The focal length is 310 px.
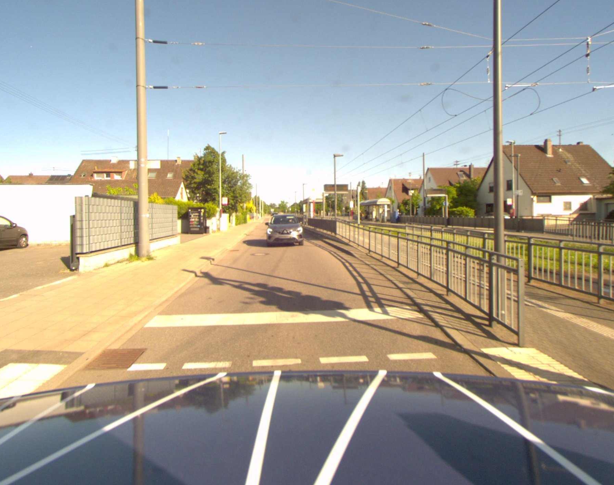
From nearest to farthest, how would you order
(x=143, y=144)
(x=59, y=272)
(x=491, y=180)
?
(x=59, y=272) → (x=143, y=144) → (x=491, y=180)

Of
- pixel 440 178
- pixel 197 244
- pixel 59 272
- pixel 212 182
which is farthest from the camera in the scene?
pixel 440 178

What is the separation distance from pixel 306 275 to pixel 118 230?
583 cm

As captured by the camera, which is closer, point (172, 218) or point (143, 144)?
point (143, 144)

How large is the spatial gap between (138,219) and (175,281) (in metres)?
3.28

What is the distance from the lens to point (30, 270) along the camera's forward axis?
8193mm

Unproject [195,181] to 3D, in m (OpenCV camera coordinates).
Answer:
(-13.60, -7.35, 35.86)

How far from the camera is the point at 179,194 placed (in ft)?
103

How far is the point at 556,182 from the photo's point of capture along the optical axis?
124ft

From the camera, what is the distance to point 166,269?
8825 millimetres

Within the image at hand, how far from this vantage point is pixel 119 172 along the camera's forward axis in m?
44.0

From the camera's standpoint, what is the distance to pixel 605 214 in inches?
1326

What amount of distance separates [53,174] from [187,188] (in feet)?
183

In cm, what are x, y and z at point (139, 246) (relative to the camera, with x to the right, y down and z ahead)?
(-539, 14, 948)

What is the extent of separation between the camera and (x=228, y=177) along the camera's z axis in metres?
34.8

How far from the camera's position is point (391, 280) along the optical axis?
7.68 m

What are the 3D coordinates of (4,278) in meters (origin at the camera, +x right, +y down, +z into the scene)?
(-7.72, 0.92, 7.28)

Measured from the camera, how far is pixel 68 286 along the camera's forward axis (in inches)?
256

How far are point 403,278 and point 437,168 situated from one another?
5678cm

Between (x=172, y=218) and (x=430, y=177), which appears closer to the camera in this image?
(x=172, y=218)

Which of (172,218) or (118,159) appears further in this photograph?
(118,159)

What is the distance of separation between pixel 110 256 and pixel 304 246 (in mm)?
9303

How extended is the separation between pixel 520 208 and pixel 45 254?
45.0 m
